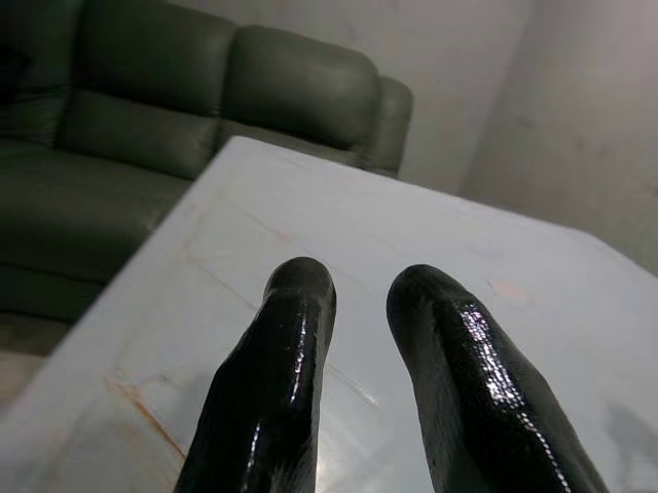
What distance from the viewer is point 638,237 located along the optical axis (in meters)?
0.922

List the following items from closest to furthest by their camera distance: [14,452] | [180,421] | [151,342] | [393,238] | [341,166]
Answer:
[14,452] → [180,421] → [151,342] → [393,238] → [341,166]

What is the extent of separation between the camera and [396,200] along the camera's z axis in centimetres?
81.3

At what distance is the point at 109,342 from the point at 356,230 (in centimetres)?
32.8

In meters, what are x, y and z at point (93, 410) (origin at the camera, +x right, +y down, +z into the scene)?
(-0.120, 0.082, 0.206)

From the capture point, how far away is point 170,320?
282 millimetres

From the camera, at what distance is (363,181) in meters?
0.862

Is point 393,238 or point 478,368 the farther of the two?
point 393,238

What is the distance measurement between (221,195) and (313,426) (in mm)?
462

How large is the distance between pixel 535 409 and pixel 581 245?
3.019 feet

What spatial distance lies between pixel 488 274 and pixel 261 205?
28.9 cm

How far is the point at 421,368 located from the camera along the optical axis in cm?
8.3

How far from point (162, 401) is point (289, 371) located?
195mm

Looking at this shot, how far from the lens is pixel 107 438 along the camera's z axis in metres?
0.196

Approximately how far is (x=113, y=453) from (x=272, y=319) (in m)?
0.172

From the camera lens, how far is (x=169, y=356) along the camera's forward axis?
0.252 metres

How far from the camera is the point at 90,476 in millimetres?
179

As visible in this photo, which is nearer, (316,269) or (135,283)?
(316,269)

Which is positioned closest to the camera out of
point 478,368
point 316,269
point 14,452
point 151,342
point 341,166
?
point 478,368

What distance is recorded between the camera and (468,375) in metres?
0.063

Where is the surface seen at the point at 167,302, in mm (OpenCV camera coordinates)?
(-120, 41, 297)

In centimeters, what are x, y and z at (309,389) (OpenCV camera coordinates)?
(-0.4, 2.1, 6.1)
